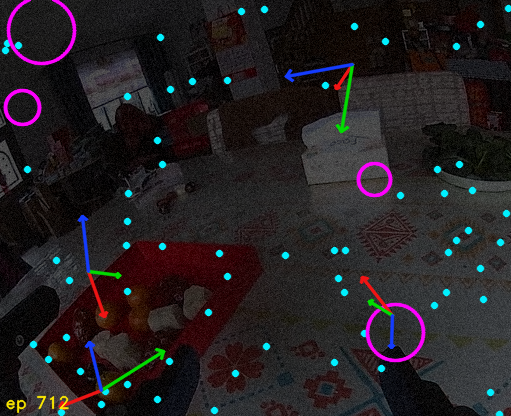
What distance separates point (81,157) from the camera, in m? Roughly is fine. 3.63 metres
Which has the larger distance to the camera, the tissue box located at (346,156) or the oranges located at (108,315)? The tissue box
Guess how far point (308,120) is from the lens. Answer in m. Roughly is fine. 1.00 metres
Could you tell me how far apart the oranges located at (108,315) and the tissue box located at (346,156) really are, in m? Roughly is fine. 0.41 metres
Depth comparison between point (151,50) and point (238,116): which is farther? Point (151,50)
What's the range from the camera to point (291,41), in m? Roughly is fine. 3.48 metres
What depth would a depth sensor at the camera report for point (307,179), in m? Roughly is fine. 0.51 metres
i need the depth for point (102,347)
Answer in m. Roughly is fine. 0.29 metres
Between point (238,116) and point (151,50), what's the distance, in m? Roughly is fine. 6.80 metres
